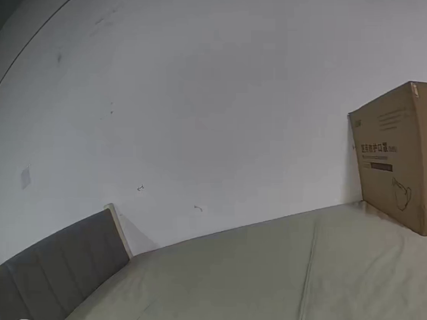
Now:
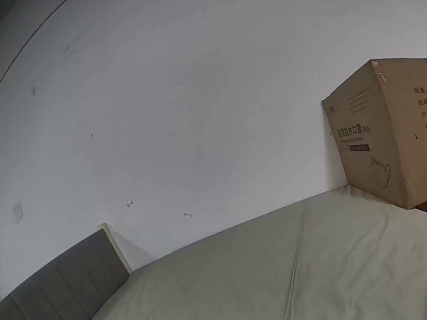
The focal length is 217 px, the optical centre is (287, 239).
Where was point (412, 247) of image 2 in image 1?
[426, 276]
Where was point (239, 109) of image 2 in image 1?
[265, 108]
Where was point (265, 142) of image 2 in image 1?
[287, 146]
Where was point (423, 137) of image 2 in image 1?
out of view
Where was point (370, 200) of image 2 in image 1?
[385, 220]
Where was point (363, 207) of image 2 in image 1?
[378, 226]
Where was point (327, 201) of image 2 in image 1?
[341, 215]
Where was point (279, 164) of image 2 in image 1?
[298, 170]
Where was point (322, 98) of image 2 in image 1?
[350, 110]
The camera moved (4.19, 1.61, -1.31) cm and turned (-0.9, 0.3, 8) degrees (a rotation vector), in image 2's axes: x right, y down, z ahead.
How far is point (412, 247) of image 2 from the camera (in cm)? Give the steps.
In image 1: (426, 276)
Lens distortion: too large to triangulate
Depth by eye ≈ 46.1 cm
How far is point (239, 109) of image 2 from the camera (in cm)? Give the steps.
In image 1: (265, 108)
Lens distortion: too large to triangulate
Depth by eye ≈ 100.7 cm
